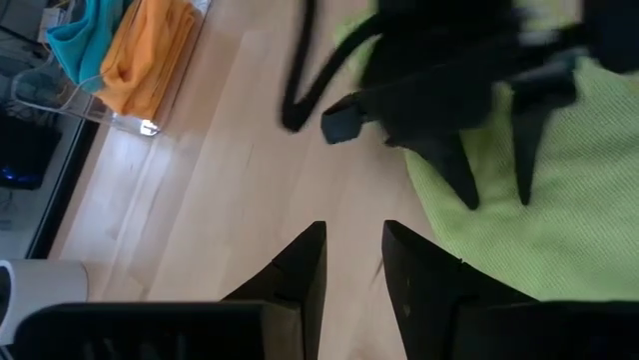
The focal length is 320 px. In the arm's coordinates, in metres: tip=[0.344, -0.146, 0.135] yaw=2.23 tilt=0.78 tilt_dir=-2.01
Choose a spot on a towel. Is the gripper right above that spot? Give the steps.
Towel: at (589, 200)
Going straight down, the gripper lands at: (419, 267)
Gap right in the picture: about 0.107 m
Gap up in the picture: about 0.035 m
Picture right, in the arm's axes = (cos(yaw), sin(yaw)) = (cos(2.23), sin(2.23)) = (-0.612, 0.790)
Picture up, in the arm's axes = (-sin(yaw), cos(yaw)) = (-0.790, -0.612)
Move = gap right * picture right + gap up * picture up = 0.107 * (-0.612, 0.790) + 0.035 * (-0.790, -0.612) = (-0.093, 0.063) m
Goal = tip + move = (0.344, -0.146) + (-0.093, 0.063) = (0.251, -0.083) m
Distance to move = sqrt((-0.093)^2 + 0.063^2) = 0.112 m
Lined up (within 0.02 m)? 0.112 >= 0.02, so no
